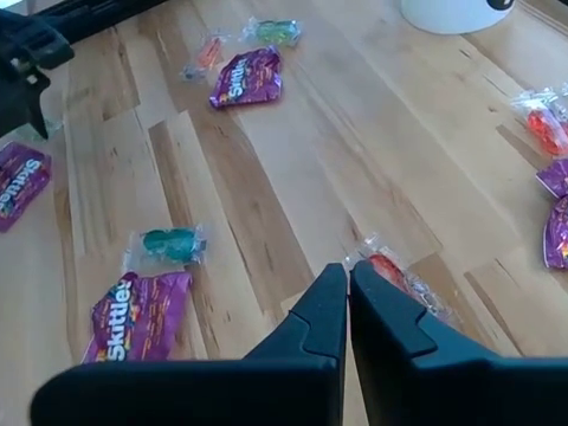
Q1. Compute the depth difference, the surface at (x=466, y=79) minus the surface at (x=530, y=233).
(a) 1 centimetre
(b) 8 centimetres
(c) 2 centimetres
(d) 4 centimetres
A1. (b) 8 centimetres

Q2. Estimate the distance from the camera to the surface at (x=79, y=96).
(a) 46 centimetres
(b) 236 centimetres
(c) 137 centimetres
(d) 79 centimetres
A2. (a) 46 centimetres

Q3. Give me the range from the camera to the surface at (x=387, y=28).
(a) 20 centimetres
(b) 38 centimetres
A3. (b) 38 centimetres

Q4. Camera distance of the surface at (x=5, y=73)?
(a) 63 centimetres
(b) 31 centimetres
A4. (b) 31 centimetres

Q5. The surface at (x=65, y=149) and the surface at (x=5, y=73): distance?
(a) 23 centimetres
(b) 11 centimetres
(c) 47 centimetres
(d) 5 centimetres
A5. (b) 11 centimetres

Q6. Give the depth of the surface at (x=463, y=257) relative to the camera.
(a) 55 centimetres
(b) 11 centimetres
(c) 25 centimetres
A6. (c) 25 centimetres

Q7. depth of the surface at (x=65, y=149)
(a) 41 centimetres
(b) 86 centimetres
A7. (a) 41 centimetres

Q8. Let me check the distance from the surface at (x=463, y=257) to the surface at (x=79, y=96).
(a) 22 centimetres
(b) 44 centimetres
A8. (b) 44 centimetres

